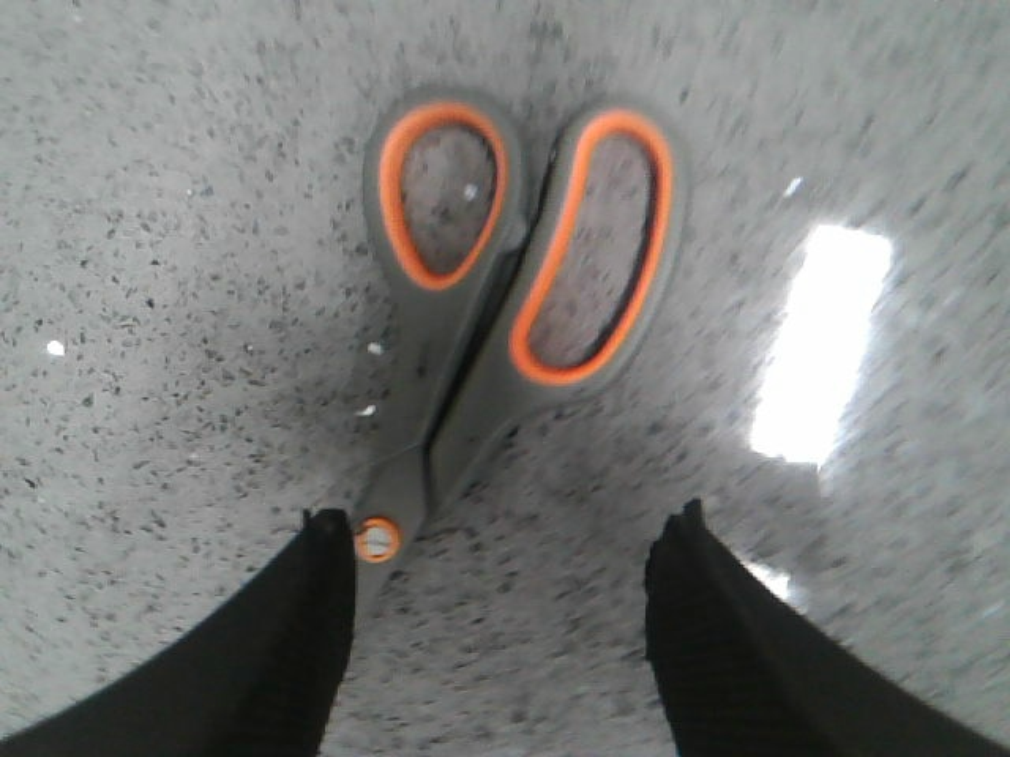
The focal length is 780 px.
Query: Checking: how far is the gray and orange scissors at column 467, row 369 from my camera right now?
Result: 7.2 in, roughly.
